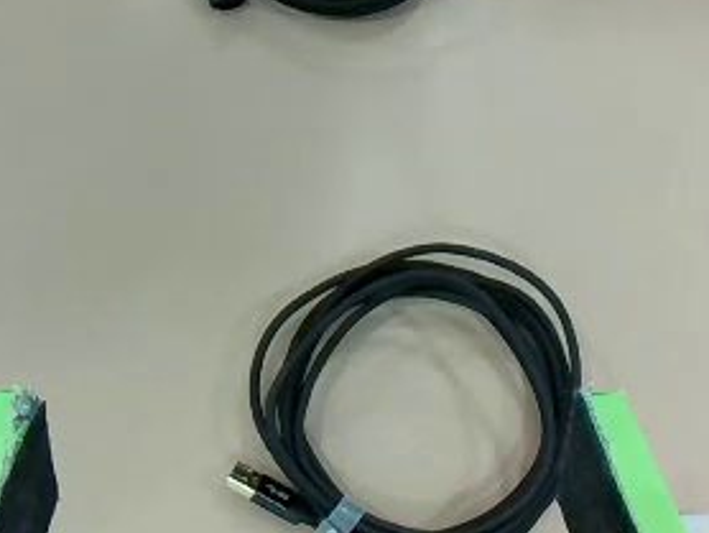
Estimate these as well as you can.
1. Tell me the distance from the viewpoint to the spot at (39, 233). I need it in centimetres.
It's about 39 cm away.
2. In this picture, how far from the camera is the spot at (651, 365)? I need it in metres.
It's roughly 0.41 m from the lens.
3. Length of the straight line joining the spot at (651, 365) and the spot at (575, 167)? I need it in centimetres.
It's about 10 cm.
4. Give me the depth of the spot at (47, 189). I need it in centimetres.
About 39 cm.
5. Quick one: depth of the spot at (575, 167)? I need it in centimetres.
Approximately 43 cm.
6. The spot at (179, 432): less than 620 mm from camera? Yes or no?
Yes
